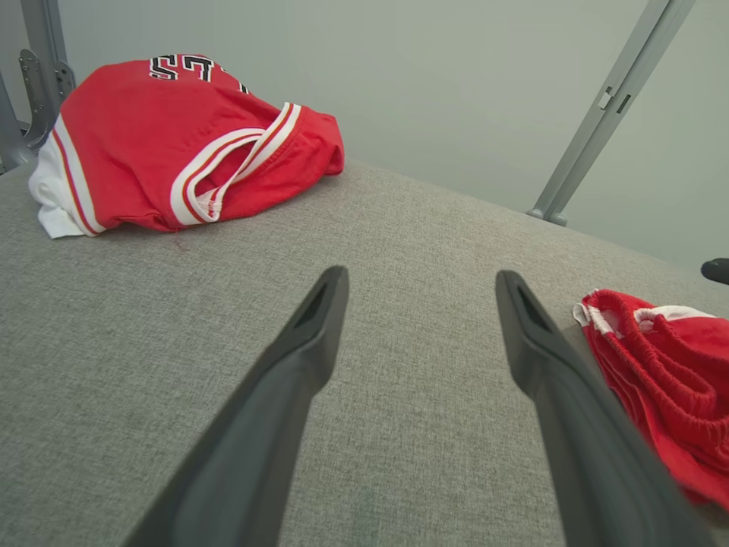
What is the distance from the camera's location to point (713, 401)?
0.570ft

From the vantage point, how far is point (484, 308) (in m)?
0.256

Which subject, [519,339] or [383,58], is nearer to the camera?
[519,339]

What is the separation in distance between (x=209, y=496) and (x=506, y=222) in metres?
0.372

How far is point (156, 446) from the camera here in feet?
0.525

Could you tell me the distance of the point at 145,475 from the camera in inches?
5.99

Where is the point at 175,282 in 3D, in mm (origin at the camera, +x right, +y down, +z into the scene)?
(-105, 5, 220)

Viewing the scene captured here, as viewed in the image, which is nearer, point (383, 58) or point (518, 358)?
point (518, 358)

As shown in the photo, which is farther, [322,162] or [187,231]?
[322,162]

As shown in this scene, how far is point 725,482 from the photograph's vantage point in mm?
169

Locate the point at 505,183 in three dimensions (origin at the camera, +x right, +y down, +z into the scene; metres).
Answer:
(0.273, -0.175, 0.693)

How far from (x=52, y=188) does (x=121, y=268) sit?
0.067 m

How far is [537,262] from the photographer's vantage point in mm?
320

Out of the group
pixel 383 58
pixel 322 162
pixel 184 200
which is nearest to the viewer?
pixel 184 200

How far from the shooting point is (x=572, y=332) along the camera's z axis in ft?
0.835

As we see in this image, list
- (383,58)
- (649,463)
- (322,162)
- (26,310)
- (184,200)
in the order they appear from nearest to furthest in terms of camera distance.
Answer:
1. (649,463)
2. (26,310)
3. (184,200)
4. (322,162)
5. (383,58)

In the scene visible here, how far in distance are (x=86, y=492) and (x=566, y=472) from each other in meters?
0.166

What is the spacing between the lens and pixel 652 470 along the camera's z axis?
5.5 centimetres

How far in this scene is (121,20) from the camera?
533 mm

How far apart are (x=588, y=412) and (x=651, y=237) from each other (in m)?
0.869

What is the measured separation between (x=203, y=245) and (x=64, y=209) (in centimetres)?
7.7

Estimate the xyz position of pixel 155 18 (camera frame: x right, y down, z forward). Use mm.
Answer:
(-292, -357, 530)

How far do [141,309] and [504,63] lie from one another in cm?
59.2
